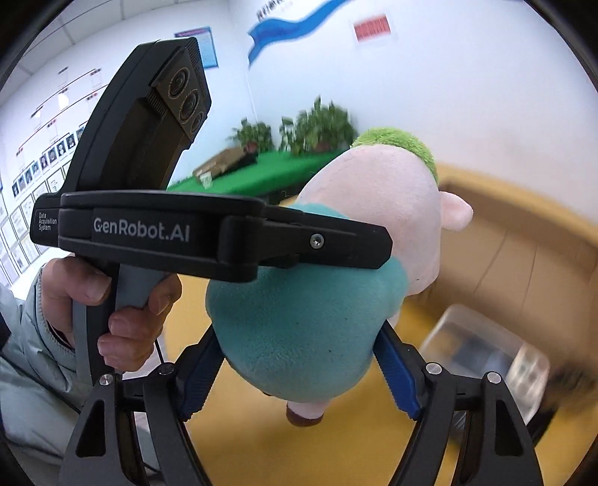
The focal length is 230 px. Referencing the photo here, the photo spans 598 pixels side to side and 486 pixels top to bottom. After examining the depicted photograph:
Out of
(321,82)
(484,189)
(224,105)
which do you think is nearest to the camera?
(484,189)

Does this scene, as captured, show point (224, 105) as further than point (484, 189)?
Yes

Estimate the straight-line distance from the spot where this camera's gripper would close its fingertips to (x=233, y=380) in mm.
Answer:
202

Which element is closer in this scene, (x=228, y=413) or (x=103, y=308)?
(x=103, y=308)

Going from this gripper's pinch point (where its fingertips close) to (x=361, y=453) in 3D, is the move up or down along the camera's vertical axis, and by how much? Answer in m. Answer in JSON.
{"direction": "down", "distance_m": 0.154}

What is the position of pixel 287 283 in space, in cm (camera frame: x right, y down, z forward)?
(-0.4, 0.9, 9.0)

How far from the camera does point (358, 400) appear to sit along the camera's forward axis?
0.205 meters

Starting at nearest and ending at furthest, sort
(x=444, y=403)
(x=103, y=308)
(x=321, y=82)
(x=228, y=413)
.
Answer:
1. (x=444, y=403)
2. (x=103, y=308)
3. (x=228, y=413)
4. (x=321, y=82)

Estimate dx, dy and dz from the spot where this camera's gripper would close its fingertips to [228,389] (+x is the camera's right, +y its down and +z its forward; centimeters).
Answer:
(-9.1, 13.0, 12.3)

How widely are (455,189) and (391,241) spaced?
0.551m

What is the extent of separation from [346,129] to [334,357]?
1347mm

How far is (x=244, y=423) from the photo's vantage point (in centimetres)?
21.2

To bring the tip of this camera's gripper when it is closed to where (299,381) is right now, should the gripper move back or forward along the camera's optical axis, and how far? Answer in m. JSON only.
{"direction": "back", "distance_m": 0.036}

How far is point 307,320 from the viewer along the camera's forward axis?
0.294 feet

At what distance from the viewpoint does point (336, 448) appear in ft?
0.563

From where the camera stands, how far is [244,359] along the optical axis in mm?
93

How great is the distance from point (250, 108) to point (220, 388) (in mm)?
2571

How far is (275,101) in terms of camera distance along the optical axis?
5.703 feet

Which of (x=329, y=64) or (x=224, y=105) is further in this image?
(x=224, y=105)

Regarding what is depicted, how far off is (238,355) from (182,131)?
0.114 metres

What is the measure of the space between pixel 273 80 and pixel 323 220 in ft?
7.244

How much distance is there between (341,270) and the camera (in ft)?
0.297

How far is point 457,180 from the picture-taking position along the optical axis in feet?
1.508

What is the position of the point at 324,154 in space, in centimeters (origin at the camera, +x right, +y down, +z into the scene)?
(16.4, -67.1, 135.1)

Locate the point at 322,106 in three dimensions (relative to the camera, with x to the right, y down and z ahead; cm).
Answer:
(15.3, -99.9, 125.4)

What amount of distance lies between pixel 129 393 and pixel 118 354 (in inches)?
2.24

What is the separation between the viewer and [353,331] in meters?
0.091
